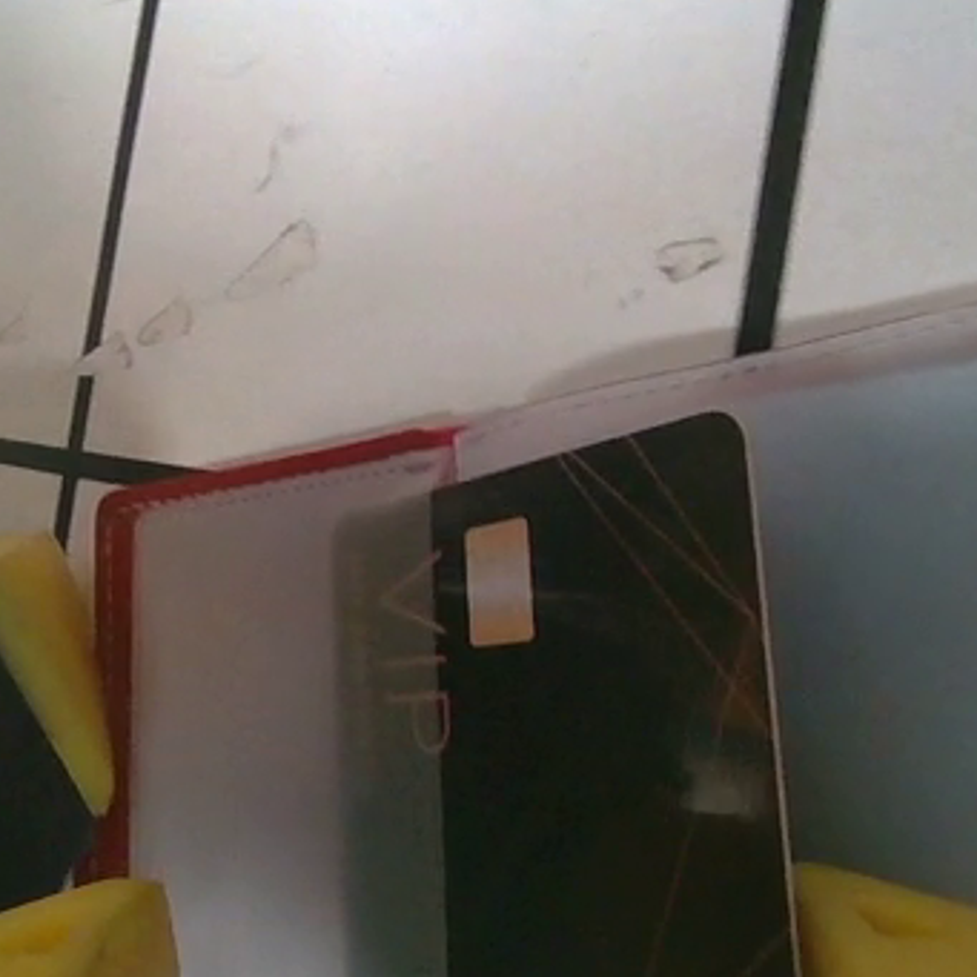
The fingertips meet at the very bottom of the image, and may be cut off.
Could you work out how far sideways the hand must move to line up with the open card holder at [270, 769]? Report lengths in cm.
left by 2.2 cm
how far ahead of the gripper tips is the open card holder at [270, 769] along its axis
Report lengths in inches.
1.6 in
